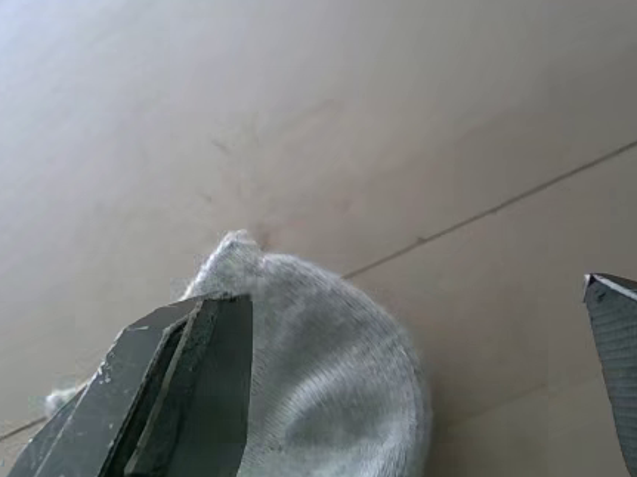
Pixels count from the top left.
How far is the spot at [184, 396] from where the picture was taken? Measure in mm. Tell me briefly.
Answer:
Looking through the camera, the spot at [184, 396] is about 66 mm away.
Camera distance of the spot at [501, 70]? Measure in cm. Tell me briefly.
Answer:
Relative to the camera, the spot at [501, 70] sits at a depth of 13.5 cm.
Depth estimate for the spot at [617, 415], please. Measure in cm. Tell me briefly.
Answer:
In this image, the depth of the spot at [617, 415] is roughly 8.6 cm.
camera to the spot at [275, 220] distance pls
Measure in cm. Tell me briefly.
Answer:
The spot at [275, 220] is at a depth of 14.6 cm.
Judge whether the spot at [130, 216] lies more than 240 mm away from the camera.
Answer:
No
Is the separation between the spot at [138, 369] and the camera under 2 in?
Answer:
No
